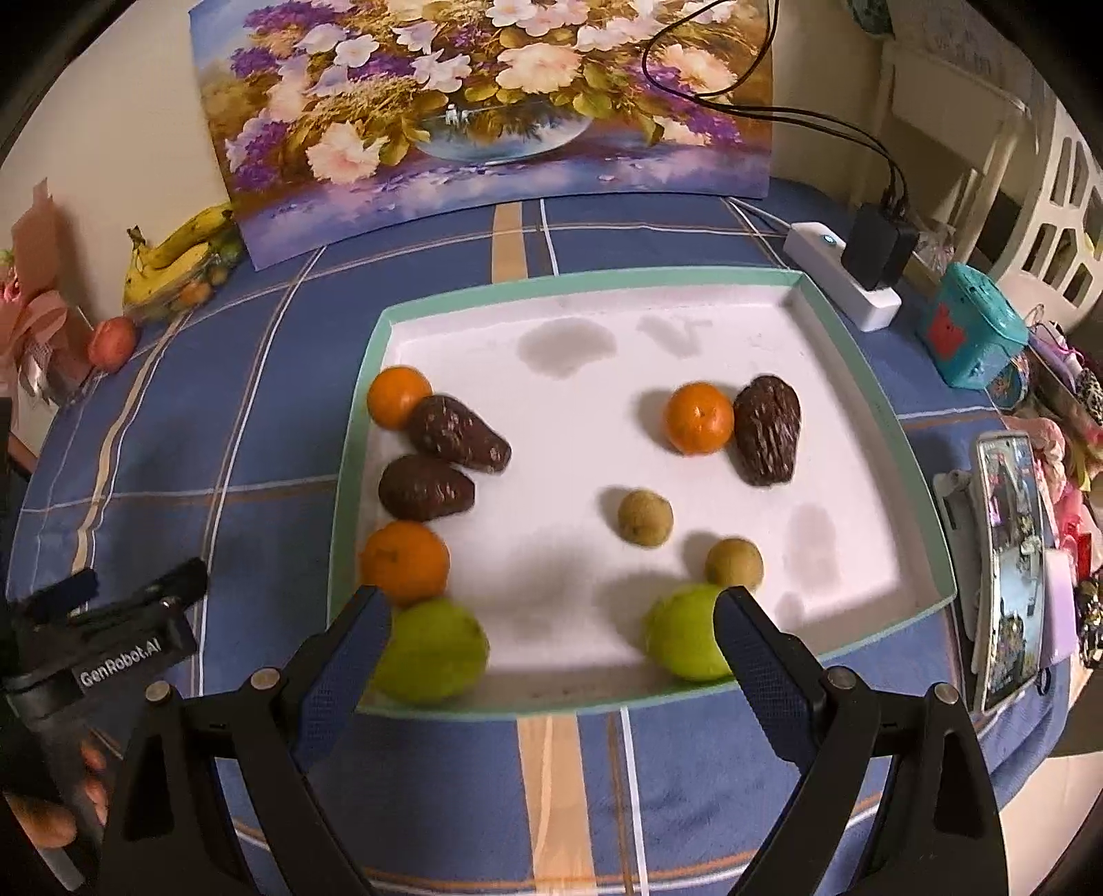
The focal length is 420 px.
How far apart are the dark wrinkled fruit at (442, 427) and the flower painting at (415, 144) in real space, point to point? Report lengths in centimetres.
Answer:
32.1 centimeters
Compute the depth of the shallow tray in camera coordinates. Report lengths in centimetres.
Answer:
24.0 centimeters
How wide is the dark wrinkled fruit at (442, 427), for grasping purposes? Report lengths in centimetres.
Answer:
2.8 centimeters
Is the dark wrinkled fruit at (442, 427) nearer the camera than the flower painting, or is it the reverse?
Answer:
the dark wrinkled fruit
